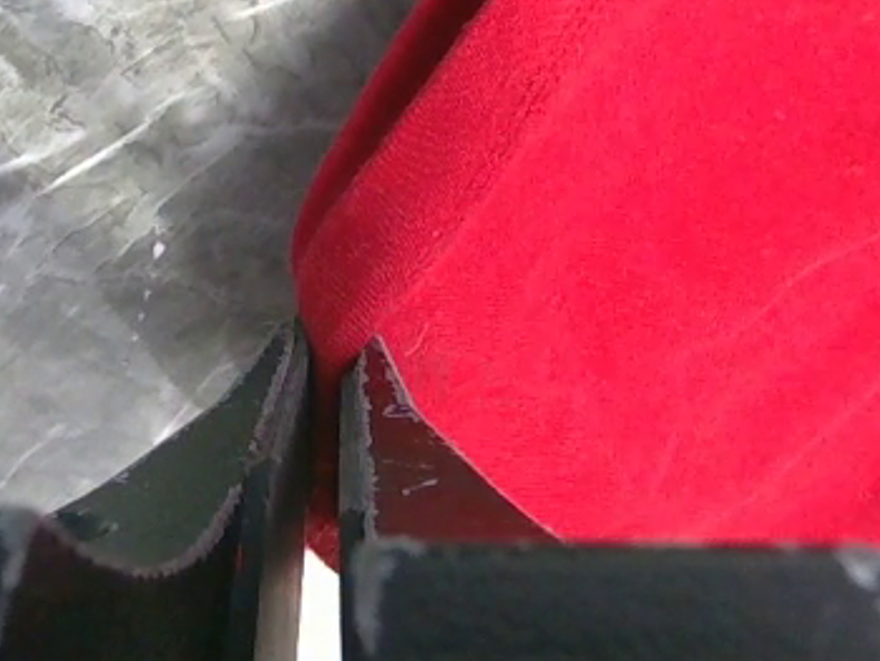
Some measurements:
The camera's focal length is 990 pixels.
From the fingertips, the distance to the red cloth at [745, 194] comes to 14cm.
